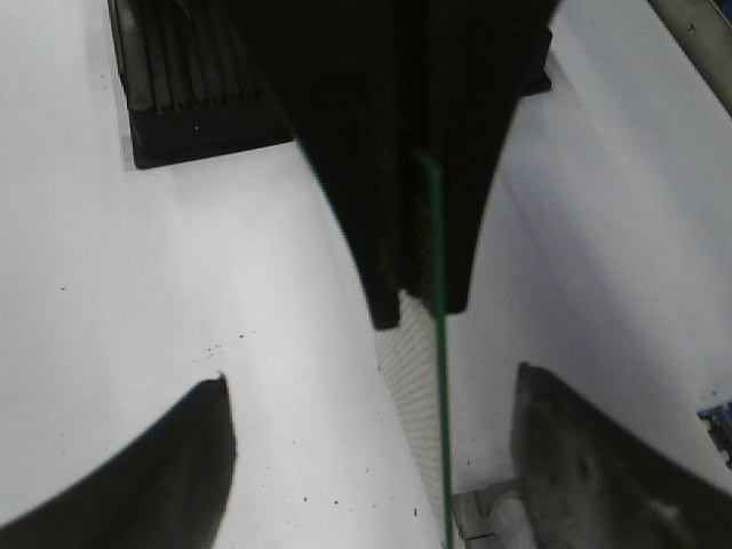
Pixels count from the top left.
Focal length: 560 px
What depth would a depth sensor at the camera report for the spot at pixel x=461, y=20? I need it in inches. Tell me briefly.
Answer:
Depth: 2.8 inches.
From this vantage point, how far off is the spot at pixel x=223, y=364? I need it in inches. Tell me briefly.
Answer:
Around 11.1 inches.
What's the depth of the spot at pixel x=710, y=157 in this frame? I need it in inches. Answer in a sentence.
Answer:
That's 14.4 inches.
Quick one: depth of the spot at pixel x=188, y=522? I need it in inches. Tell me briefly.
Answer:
About 3.5 inches.
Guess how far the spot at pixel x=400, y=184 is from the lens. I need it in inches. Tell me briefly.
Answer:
Looks like 3.3 inches.
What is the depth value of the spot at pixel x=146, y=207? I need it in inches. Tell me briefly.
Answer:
Around 12.5 inches.
